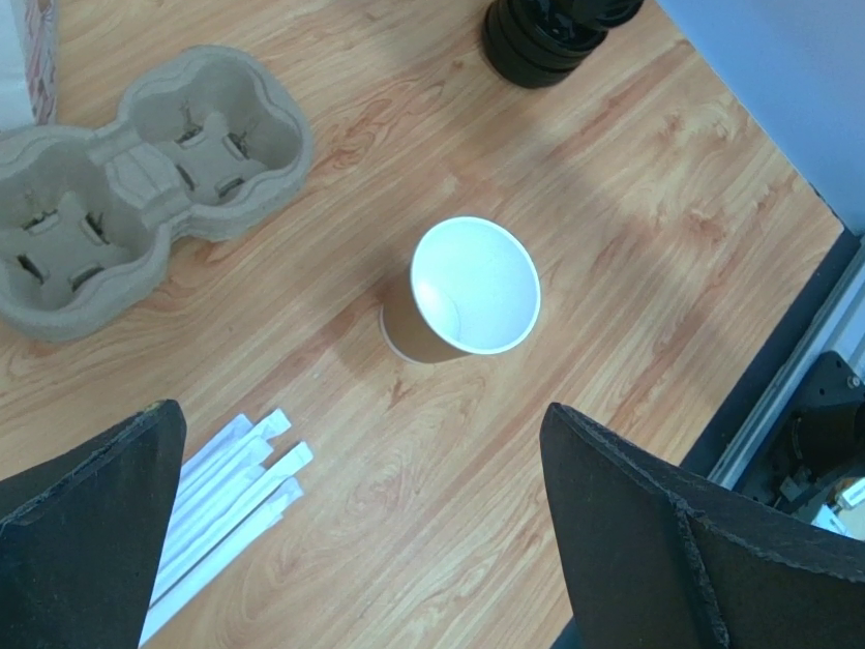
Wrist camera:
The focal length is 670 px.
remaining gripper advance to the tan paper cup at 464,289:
26 centimeters.
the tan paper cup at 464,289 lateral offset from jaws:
7 centimeters to the right.
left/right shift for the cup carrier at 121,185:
14 centimeters to the left.
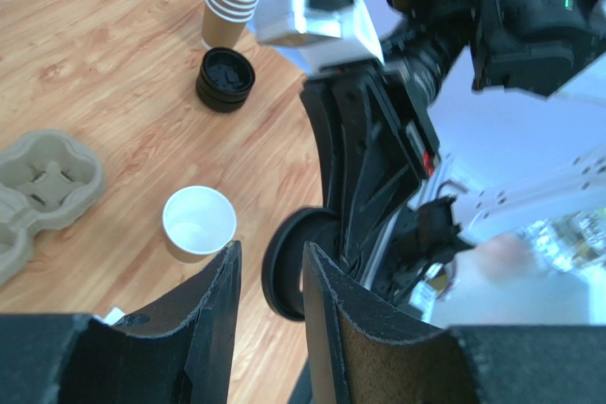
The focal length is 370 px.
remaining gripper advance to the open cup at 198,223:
23 centimeters.
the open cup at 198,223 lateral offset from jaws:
11 centimeters to the left.
